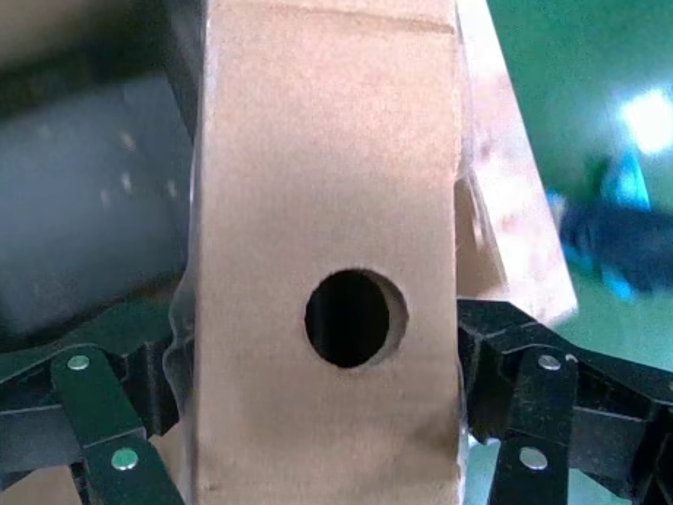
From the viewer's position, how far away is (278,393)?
12.0cm

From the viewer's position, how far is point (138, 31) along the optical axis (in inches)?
20.22

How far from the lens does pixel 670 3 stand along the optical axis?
1.043 metres

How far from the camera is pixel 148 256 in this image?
544mm

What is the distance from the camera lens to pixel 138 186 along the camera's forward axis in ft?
1.744

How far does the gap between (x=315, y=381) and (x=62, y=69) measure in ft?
1.556

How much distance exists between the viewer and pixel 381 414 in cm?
12.4

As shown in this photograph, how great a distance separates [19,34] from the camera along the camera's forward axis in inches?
16.70

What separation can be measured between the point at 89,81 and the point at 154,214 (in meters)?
0.122

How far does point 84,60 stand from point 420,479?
19.14 inches

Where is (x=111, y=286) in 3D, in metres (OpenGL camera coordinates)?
(-0.195, -0.029, -0.538)

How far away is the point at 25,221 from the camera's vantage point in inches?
19.96

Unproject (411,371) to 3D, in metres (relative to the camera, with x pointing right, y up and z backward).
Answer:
(0.014, -0.023, -0.125)

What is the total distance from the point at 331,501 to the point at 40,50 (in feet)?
1.507

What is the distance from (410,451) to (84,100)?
0.474 metres

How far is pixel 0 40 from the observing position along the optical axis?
42.0cm

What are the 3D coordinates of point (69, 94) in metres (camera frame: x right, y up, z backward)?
(-0.220, 0.130, -0.507)

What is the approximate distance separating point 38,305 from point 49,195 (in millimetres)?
94
